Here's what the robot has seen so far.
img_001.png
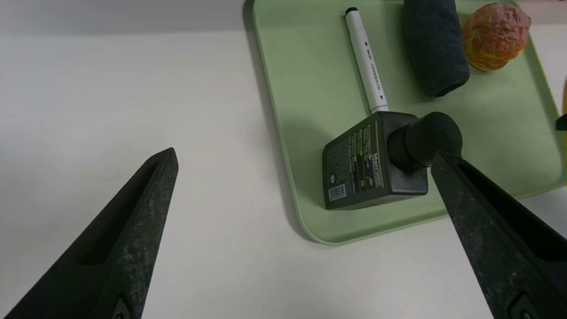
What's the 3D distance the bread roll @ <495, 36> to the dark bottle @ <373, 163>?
27.4 centimeters.
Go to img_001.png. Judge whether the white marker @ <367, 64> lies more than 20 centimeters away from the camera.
Yes.
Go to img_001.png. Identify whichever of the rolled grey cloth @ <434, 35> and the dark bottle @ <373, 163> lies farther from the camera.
The rolled grey cloth.
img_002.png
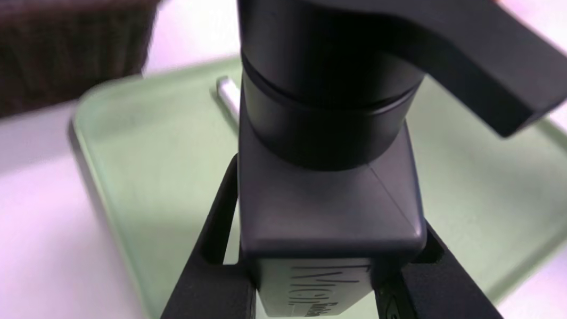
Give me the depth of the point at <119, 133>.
25.0 centimeters.
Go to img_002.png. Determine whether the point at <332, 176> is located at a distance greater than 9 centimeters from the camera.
No.
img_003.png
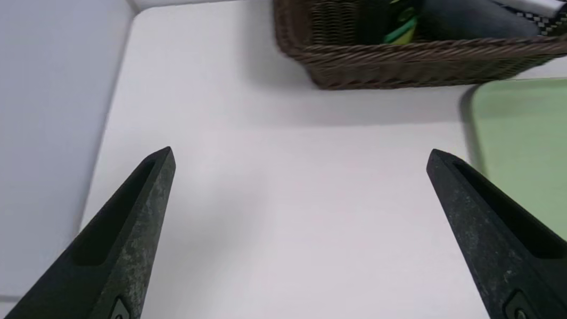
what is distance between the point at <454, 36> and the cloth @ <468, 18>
2.0 centimeters.
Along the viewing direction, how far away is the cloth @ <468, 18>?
36.2 centimeters.
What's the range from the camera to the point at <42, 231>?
32.6 centimeters.
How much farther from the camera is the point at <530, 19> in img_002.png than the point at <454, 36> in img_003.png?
11.2 centimeters.
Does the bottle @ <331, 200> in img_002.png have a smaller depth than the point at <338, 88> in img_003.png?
Yes.
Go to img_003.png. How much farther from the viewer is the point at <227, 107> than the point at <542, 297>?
35.1 centimeters.
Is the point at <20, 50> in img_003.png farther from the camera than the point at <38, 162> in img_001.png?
Yes.
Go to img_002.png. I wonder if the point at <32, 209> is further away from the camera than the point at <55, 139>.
No.
